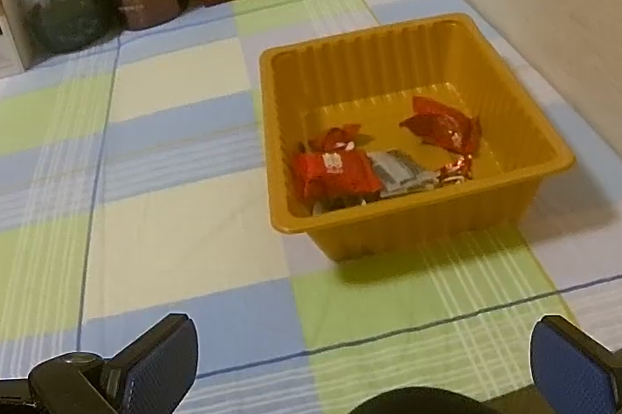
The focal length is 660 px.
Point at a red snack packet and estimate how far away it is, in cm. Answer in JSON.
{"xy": [441, 126], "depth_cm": 57.1}
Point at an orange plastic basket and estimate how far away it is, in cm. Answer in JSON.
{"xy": [363, 79], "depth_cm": 65.5}
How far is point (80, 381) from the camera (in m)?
0.08
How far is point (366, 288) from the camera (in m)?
0.47
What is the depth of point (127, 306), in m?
0.48
